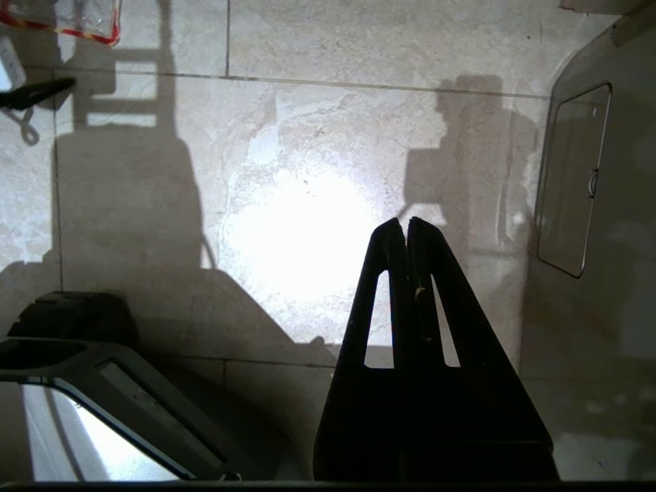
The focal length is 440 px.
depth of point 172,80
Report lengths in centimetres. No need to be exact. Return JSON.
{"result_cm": 50}
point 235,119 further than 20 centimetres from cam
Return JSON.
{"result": true}
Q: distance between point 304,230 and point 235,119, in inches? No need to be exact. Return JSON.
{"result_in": 6}
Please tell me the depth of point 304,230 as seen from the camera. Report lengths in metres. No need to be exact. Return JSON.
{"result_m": 0.51}
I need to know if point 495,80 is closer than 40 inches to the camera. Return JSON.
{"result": true}
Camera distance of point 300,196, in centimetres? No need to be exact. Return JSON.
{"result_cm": 50}
